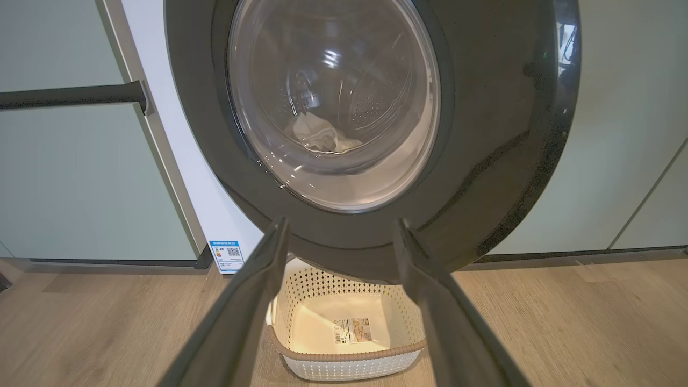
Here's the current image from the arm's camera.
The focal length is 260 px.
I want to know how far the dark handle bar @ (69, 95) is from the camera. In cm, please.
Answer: Approximately 41.4 cm.
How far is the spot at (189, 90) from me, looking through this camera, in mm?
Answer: I'd estimate 388 mm.
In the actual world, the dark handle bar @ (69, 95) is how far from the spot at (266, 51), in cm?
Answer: 34.7 cm or so.
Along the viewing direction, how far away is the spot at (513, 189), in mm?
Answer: Roughly 212 mm from the viewpoint.
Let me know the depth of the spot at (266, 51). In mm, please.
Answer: Somewhere near 400 mm.
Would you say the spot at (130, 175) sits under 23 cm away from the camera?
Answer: Nope
